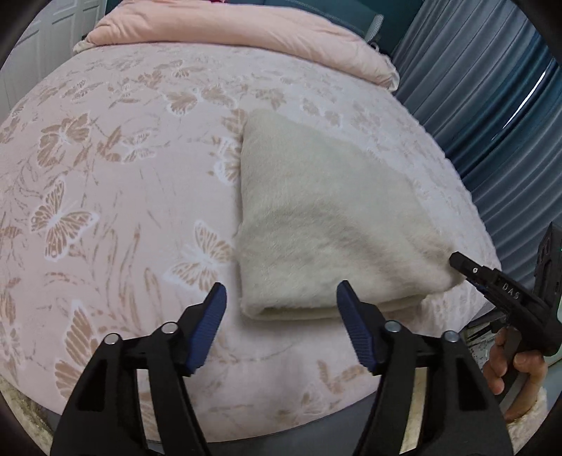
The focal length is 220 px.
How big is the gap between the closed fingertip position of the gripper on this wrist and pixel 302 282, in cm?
2.3

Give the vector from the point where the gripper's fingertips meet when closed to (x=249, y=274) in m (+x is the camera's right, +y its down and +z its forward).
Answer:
(-0.022, -0.001, 0.020)

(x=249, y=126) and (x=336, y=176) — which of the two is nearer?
(x=336, y=176)

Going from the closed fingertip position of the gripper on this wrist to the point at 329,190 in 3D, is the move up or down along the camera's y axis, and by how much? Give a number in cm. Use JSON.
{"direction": "up", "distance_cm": 6.7}

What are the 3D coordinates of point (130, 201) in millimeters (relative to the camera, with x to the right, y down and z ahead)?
(-164, -29, 194)

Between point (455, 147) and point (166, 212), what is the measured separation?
5.442 feet

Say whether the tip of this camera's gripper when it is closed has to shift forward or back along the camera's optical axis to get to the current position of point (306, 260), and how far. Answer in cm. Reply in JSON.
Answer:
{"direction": "forward", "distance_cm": 2.5}

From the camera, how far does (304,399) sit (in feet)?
0.519

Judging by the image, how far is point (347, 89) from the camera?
0.726 m

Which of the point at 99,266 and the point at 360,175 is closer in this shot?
the point at 99,266

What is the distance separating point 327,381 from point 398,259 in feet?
0.458

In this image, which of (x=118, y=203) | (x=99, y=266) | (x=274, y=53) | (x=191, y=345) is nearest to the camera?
(x=191, y=345)

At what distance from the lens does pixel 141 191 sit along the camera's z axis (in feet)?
0.674

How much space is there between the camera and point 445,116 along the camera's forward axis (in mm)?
1101

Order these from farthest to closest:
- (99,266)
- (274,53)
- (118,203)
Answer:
(274,53), (118,203), (99,266)

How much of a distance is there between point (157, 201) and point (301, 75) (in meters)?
0.664

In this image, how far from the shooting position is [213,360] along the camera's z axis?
0.150 m

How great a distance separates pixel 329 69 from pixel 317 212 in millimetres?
1076

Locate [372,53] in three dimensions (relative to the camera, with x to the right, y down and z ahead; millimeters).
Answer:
(619, -1171, 992)

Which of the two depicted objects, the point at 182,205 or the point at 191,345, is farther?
the point at 182,205

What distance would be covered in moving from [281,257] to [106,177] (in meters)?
0.233

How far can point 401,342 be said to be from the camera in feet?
0.199

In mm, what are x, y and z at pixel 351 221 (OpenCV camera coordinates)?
(58, -5, 172)

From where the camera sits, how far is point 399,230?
0.697ft

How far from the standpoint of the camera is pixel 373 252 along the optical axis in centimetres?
17.2

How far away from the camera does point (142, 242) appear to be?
176 mm

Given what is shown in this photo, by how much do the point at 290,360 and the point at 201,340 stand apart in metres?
0.133
